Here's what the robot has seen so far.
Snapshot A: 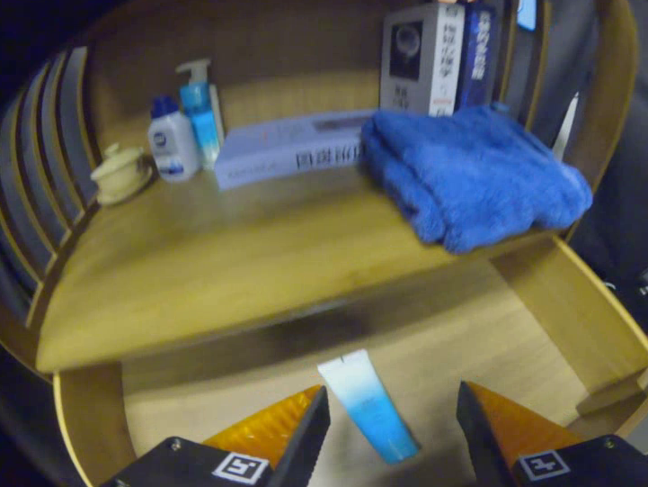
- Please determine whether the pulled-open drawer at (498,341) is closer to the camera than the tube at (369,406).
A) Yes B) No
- B
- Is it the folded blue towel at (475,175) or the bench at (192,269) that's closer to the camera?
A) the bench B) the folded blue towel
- B
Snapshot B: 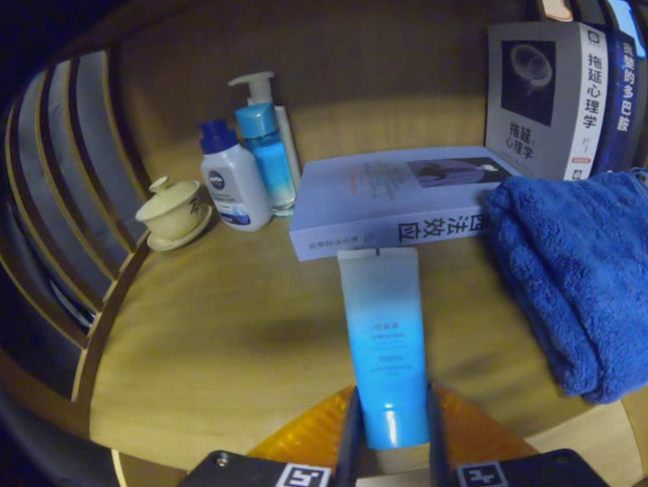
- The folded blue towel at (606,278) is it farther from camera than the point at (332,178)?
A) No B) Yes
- A
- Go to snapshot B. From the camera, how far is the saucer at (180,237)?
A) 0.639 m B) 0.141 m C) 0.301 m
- C
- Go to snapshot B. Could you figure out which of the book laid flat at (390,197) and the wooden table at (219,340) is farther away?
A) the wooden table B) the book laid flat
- B
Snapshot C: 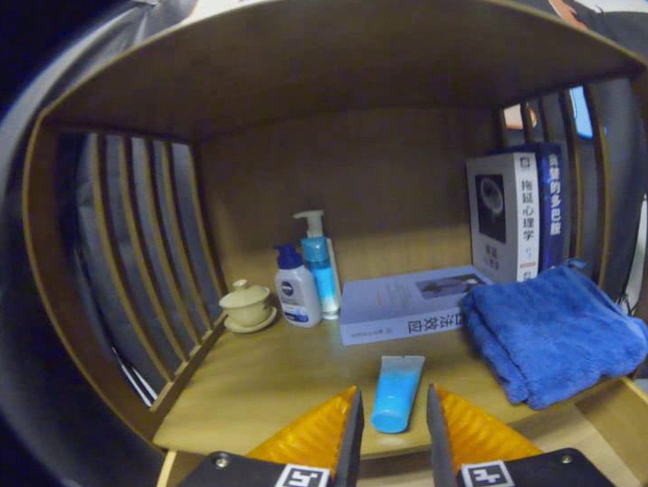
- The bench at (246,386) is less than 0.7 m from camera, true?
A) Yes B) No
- A
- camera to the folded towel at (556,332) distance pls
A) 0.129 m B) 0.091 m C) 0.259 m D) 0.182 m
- D
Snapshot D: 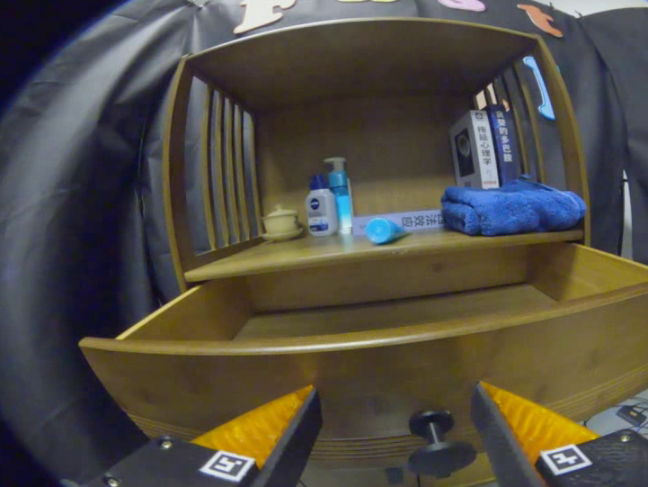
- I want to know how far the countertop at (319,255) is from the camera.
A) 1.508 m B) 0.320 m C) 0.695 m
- B
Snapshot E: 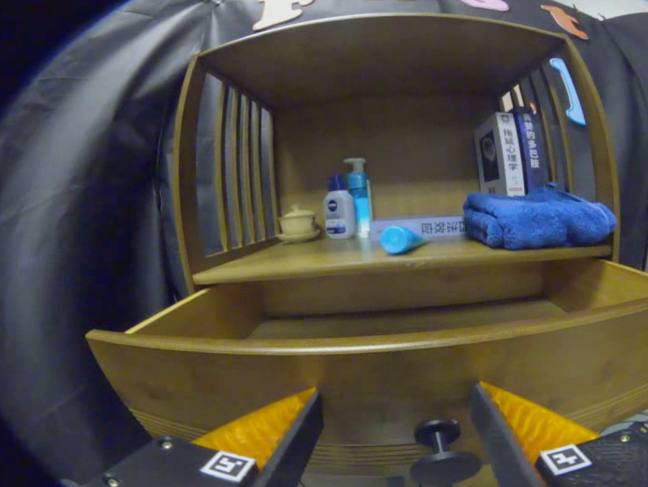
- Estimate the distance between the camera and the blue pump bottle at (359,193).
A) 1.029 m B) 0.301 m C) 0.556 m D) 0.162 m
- C
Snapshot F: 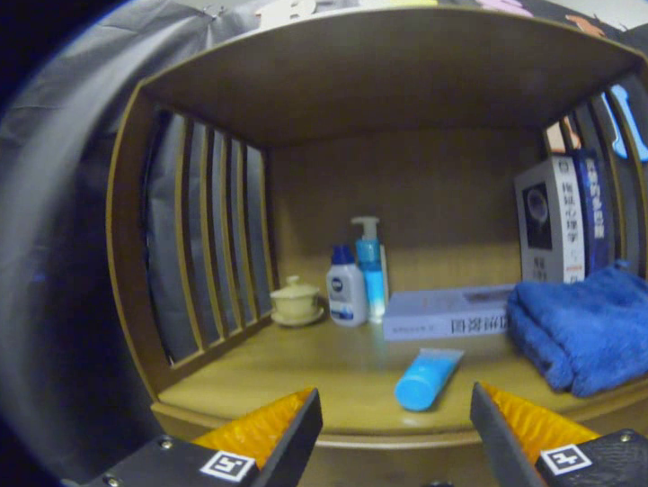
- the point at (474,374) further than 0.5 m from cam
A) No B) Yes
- A
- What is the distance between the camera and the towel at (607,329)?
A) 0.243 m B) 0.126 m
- B
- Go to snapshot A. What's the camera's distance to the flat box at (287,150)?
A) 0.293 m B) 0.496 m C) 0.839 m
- A
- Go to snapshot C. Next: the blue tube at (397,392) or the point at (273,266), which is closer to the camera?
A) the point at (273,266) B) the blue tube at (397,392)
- B
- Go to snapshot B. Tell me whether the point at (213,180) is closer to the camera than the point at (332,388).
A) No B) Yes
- A
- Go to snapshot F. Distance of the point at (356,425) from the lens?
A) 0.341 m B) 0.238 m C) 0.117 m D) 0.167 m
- D
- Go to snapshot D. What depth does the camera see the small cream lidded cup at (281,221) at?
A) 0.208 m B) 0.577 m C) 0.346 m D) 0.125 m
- B
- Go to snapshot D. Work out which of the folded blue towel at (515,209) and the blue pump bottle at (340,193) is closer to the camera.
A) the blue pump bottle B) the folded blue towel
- B
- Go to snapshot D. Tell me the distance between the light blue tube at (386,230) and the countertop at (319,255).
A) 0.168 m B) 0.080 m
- B
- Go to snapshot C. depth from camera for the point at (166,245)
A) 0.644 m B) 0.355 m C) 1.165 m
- B
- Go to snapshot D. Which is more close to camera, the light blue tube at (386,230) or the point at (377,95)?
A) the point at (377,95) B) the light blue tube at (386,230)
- B
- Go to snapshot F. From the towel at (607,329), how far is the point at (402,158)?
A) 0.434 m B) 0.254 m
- A
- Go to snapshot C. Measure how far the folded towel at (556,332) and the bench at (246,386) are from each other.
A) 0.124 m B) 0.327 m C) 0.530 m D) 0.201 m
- B
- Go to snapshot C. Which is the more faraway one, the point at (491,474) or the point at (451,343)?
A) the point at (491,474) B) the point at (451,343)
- B
